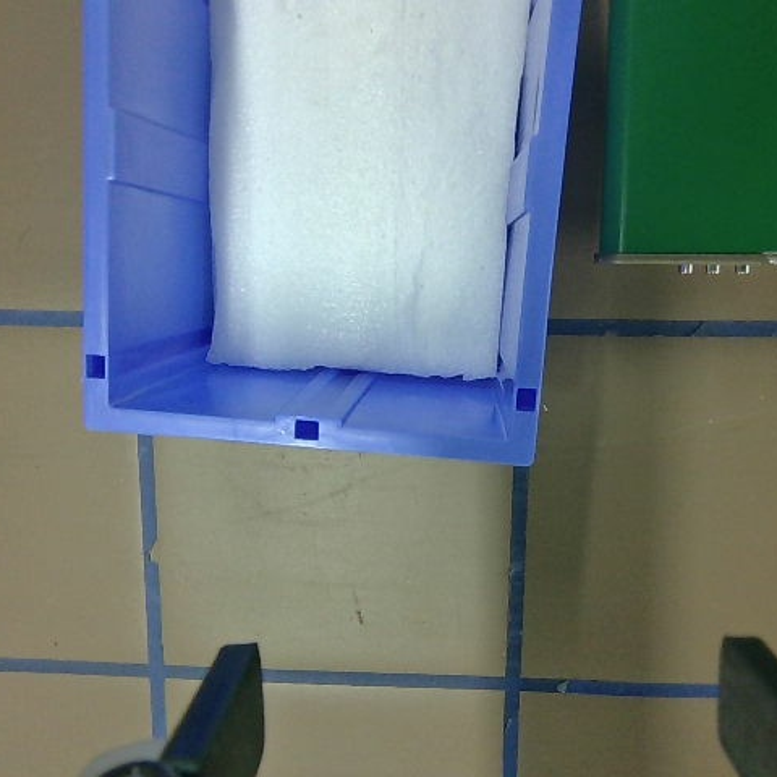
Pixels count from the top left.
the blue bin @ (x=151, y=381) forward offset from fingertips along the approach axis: 21.0cm
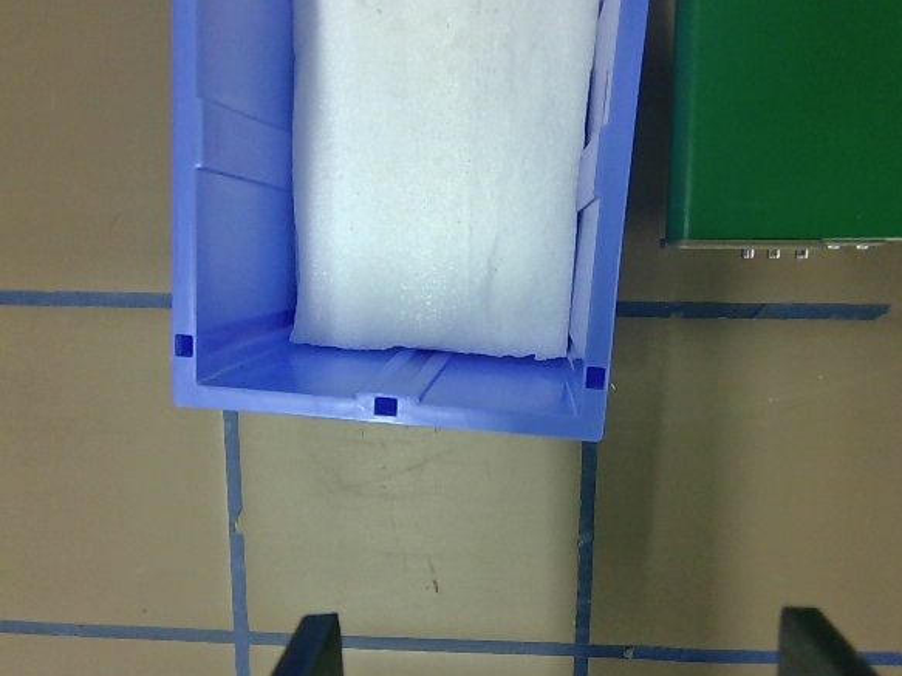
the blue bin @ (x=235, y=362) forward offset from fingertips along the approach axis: 20.9cm
